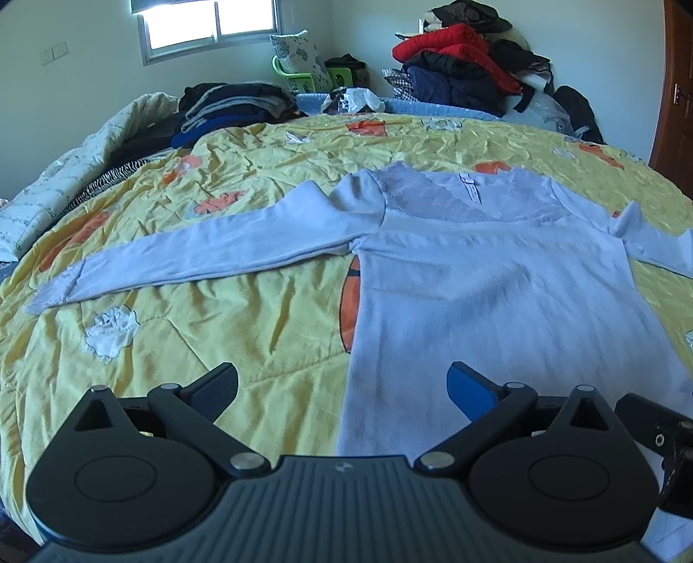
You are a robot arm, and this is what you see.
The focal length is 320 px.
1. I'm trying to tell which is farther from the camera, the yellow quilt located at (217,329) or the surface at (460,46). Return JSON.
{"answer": "surface at (460,46)"}
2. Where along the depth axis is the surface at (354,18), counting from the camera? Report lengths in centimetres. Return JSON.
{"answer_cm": 203.0}
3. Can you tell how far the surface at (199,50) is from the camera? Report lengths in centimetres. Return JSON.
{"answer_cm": 156.9}
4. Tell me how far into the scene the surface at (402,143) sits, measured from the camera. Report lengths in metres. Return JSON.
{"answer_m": 0.527}
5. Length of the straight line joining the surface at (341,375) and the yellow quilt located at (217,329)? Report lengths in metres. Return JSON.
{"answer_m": 0.105}
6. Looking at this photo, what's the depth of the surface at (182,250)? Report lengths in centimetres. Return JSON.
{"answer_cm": 32.0}
